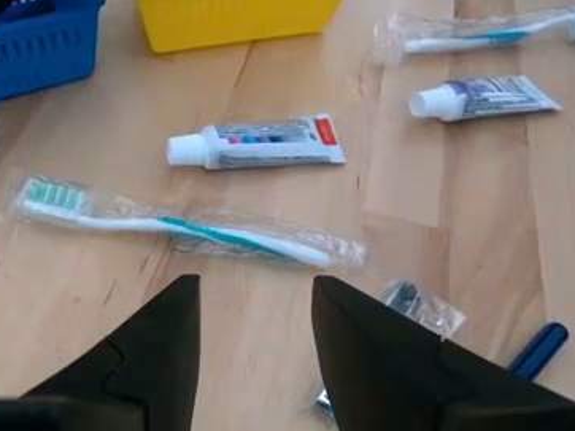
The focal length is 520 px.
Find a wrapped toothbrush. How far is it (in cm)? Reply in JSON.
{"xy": [183, 225], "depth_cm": 26.2}
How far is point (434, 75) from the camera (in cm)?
34.4
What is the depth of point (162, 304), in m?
0.090
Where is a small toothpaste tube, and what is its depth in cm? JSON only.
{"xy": [254, 143], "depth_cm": 28.2}
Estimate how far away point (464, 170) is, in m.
0.297
